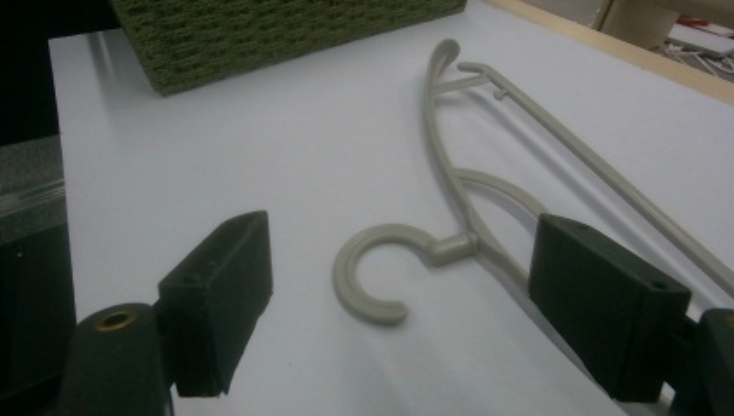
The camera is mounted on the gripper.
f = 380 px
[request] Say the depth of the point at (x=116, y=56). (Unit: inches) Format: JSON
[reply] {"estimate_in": 15.5}
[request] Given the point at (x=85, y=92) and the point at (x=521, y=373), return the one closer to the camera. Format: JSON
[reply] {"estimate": "point at (x=521, y=373)"}
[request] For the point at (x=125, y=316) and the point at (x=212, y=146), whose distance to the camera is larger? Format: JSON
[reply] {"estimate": "point at (x=212, y=146)"}
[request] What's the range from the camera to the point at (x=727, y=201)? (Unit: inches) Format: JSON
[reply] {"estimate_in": 9.7}
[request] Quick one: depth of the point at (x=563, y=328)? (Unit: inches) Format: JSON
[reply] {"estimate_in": 3.5}
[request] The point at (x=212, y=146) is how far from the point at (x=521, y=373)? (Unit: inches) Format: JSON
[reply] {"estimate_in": 10.2}
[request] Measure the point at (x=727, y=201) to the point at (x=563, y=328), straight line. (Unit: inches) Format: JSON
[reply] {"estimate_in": 9.9}
